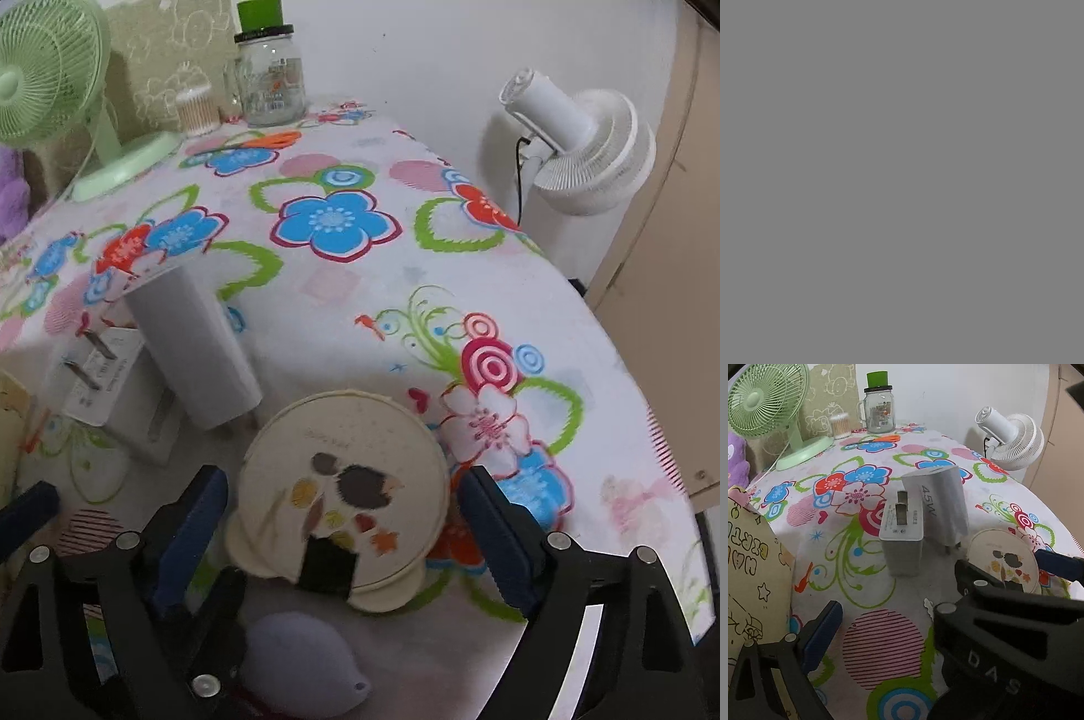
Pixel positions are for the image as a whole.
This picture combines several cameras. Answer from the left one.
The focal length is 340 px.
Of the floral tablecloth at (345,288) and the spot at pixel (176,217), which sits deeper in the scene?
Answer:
the spot at pixel (176,217)
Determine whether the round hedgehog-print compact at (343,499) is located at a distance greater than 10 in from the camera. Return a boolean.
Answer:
false
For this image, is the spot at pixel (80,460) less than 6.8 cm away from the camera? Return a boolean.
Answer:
false
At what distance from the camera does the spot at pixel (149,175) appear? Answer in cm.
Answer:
roughly 29.9 cm
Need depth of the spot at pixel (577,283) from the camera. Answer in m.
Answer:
roughly 1.068 m
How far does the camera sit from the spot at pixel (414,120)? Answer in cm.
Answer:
roughly 51.1 cm
